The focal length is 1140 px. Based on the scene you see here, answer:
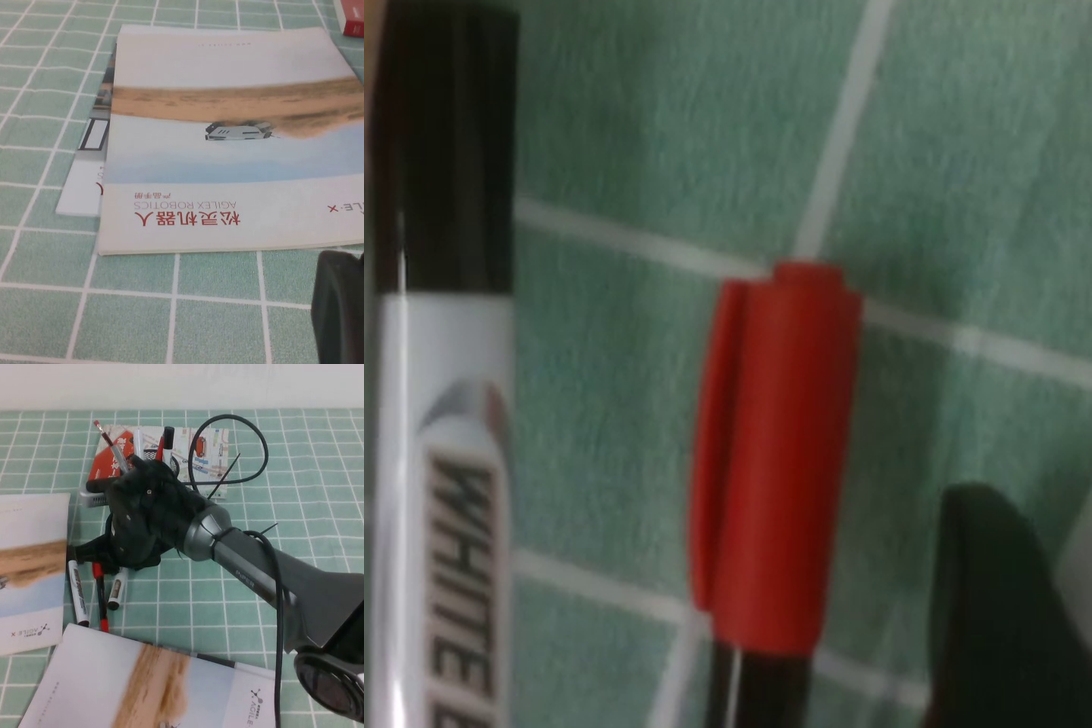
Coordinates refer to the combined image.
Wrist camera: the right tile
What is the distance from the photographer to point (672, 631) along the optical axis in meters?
0.135

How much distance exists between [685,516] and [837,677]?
0.025m

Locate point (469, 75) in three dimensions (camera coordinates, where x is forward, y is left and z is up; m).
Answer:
(0.125, 0.028, 0.032)

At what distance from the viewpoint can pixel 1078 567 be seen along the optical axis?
115mm

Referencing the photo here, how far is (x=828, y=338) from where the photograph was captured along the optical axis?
0.405 ft

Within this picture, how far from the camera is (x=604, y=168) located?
0.436 feet

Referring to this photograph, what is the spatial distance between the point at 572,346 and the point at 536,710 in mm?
44

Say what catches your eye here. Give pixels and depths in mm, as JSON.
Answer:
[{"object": "red-capped pen", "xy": [773, 453], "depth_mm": 125}]

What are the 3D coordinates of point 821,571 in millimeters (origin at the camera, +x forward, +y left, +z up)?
(126, -10, -23)

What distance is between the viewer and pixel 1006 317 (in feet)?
0.419

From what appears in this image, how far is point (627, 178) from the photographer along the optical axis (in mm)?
133

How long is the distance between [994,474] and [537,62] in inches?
2.79

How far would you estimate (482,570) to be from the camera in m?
0.128

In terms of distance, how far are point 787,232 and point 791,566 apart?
0.038 metres

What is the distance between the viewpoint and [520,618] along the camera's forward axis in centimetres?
13.7
